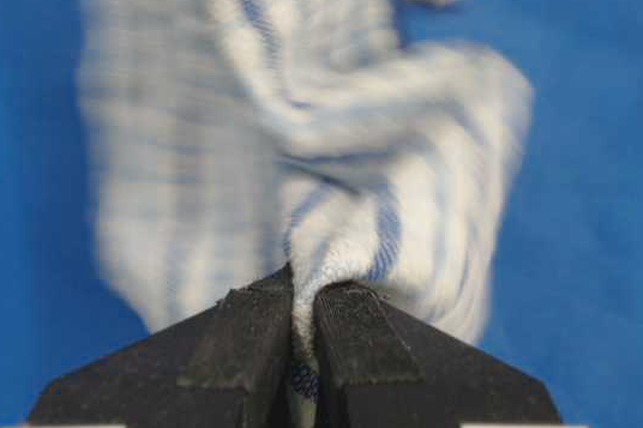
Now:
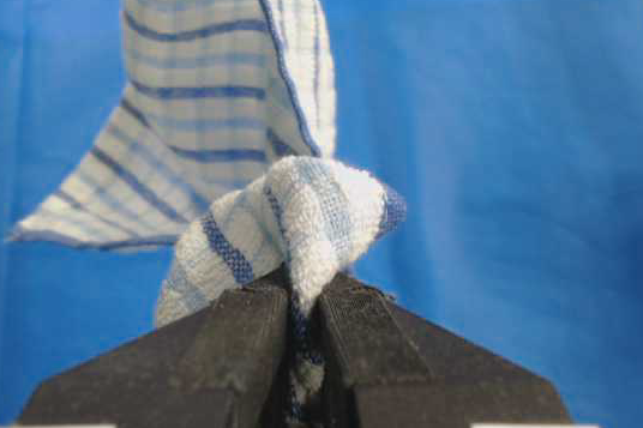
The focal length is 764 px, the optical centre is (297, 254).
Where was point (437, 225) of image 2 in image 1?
out of view
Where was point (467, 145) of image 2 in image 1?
out of view
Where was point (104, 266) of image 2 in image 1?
out of view
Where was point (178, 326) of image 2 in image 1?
on the gripper
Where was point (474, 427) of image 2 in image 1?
on the gripper
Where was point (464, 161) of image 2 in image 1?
out of view
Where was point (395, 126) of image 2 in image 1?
out of view
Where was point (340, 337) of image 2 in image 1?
on the gripper
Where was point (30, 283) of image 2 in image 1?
out of view
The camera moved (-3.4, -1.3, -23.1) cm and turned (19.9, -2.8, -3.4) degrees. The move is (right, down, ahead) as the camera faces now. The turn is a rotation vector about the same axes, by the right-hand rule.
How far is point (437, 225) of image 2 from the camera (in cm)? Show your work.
In image 1: out of view, so can't triangulate
Depth by eye ≈ 58.2 cm
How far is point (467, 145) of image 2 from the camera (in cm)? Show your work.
In image 1: out of view, so can't triangulate
Depth by eye ≈ 61.3 cm
